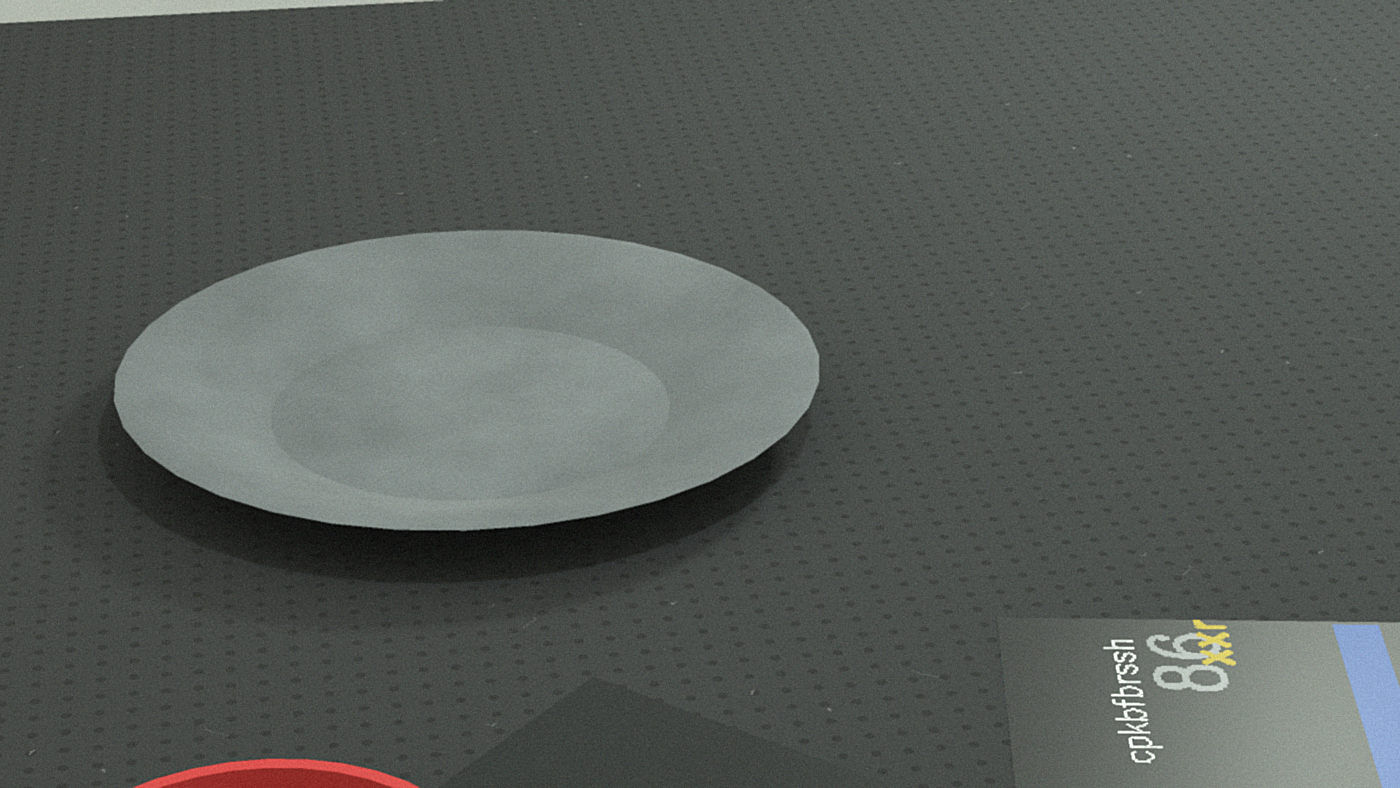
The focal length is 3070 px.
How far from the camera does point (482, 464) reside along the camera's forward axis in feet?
2.975

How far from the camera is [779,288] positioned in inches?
40.66

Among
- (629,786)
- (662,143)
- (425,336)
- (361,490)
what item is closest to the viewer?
(629,786)

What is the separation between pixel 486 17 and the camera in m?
1.290

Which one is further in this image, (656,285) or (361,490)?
(656,285)

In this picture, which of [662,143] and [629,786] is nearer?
[629,786]

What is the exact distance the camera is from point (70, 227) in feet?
3.555

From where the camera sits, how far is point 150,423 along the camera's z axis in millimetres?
903

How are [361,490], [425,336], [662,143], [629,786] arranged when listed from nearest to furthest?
[629,786], [361,490], [425,336], [662,143]

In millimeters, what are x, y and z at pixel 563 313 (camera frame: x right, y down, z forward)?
(-44, -26, 997)

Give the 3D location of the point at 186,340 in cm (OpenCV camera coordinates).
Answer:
(-16.1, -1.7, 95.9)

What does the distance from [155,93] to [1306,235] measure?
0.452m

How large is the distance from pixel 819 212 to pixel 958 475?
0.208m

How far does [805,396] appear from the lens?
91.4cm

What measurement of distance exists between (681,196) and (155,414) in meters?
0.262

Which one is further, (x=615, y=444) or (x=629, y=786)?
(x=615, y=444)

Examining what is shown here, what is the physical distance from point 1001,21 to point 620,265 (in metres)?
0.331

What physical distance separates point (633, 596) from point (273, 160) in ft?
1.179

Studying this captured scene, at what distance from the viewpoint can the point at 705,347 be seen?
0.965 metres

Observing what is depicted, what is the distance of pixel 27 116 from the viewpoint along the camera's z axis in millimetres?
1185

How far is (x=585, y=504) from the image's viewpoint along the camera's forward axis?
2.818 feet

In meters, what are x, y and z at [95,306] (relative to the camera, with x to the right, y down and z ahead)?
(-0.201, -0.029, 1.022)
